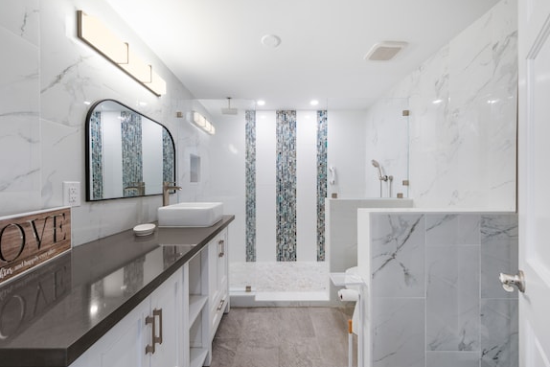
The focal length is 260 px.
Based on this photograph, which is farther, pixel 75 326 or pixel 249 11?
pixel 249 11

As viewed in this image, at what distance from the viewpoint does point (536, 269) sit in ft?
2.08

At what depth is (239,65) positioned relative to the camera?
7.67ft

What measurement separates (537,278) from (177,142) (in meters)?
2.68

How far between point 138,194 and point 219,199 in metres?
1.00

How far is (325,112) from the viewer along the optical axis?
310cm

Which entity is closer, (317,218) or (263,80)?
(263,80)

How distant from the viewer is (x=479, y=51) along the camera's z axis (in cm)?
175

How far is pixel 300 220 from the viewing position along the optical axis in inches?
130

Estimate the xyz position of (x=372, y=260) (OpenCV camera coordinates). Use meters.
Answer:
(0.54, 0.42, 1.45)

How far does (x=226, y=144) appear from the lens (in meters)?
2.81

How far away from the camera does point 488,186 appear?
1.67 m

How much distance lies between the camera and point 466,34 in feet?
6.11

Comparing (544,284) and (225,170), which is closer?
(544,284)

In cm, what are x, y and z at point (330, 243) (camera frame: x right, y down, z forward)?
(54, 60, 259)

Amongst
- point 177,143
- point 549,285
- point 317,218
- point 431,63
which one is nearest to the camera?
point 549,285

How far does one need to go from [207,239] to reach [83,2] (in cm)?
141

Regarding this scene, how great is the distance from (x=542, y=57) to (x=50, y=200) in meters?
1.75

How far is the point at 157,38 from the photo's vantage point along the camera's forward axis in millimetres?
1938

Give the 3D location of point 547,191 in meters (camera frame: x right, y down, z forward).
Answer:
(0.59, 0.02, 0.57)

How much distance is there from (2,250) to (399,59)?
2.75 metres

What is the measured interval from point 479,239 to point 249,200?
2.07m

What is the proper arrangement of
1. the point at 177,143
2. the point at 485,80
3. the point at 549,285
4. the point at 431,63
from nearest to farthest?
the point at 549,285 < the point at 485,80 < the point at 431,63 < the point at 177,143
